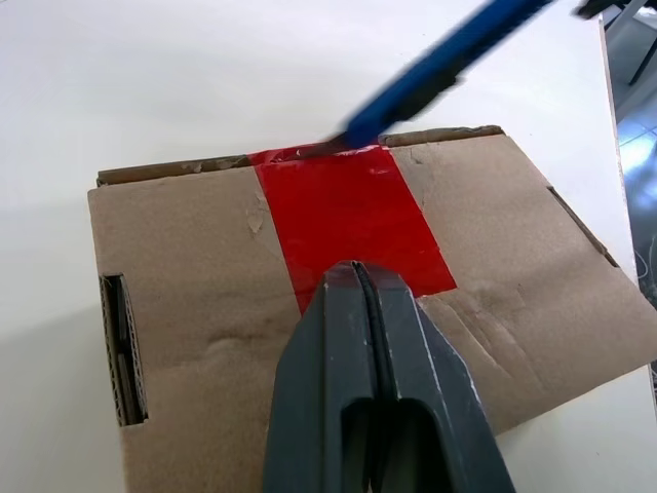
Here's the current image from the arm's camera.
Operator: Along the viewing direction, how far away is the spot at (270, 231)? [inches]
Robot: around 4.4 in
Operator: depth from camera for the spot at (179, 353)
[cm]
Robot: around 9.0 cm
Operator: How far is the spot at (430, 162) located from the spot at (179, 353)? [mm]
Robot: around 102 mm
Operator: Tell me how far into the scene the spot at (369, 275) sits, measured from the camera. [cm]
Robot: around 8.5 cm
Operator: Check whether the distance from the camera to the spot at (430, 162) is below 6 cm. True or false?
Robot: false
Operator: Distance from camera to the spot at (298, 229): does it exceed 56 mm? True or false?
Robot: true
